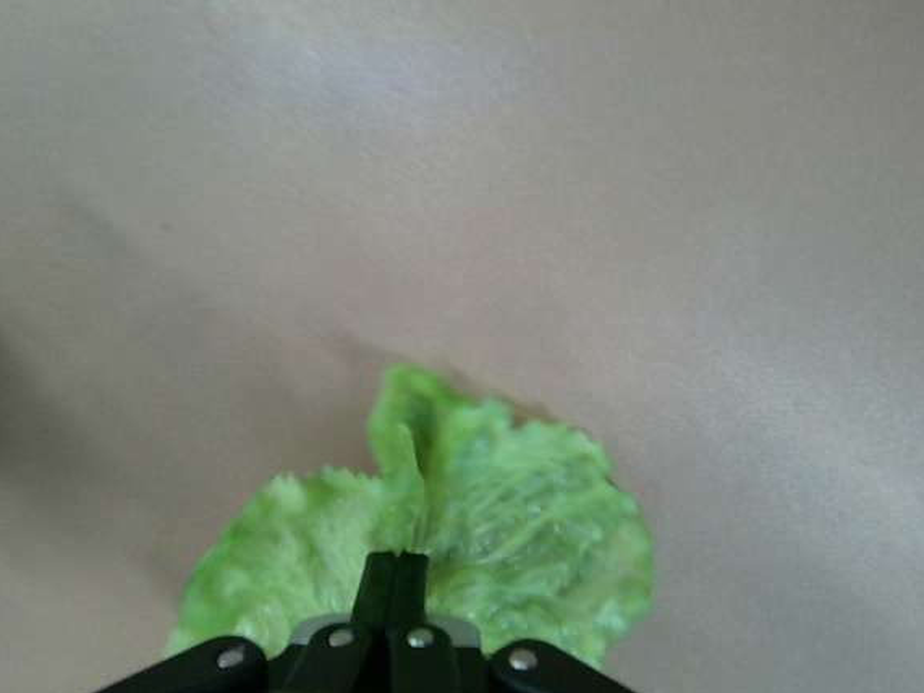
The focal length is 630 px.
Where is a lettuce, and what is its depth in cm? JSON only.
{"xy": [539, 549], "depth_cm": 16.0}
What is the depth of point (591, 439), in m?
0.17
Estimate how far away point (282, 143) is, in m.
0.16
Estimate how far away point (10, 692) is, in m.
0.19
